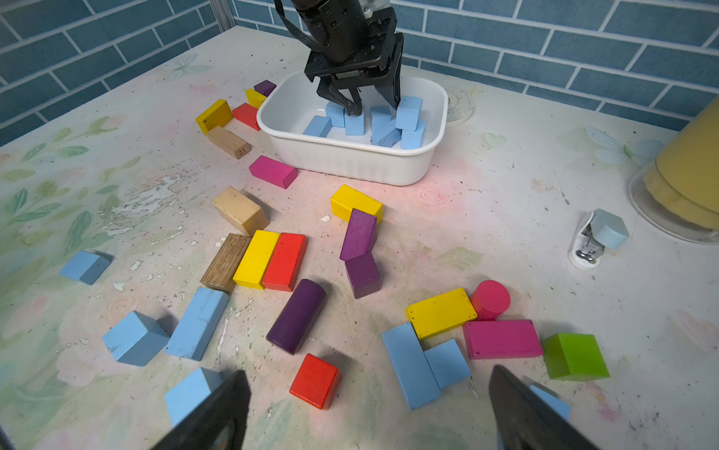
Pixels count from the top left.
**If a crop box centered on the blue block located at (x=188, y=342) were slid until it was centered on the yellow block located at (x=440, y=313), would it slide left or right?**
right

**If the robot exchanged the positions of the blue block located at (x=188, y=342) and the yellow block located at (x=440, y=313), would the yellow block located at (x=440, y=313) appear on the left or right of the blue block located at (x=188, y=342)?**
left

